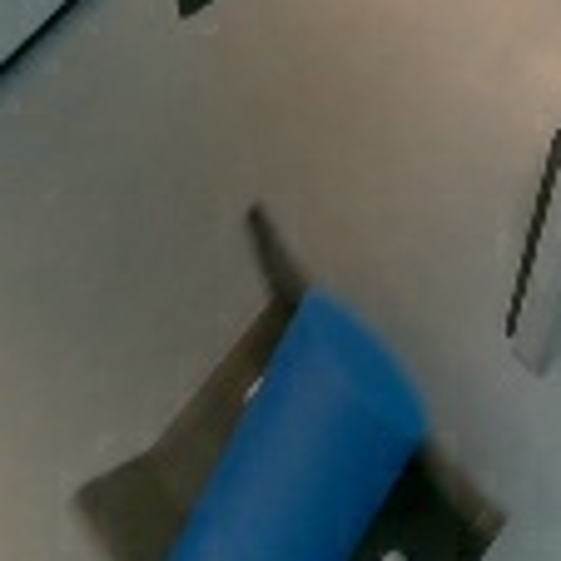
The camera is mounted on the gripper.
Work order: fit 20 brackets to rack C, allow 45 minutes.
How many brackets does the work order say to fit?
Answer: The work order says to fit 20 brackets.
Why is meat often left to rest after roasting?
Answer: Resting lets the juices settle back through the meat, so less runs out when it is carved.
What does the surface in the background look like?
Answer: It is a plain, smooth, greyish surface.
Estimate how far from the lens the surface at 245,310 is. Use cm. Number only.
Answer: 35.1
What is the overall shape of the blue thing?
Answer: It is a long, cylinder-like shape with a rounded end.
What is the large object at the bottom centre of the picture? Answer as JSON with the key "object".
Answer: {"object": "peg"}
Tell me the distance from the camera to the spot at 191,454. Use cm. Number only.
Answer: 32.9
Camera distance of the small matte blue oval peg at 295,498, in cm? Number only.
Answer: 25.1
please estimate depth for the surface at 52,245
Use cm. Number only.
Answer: 37.2
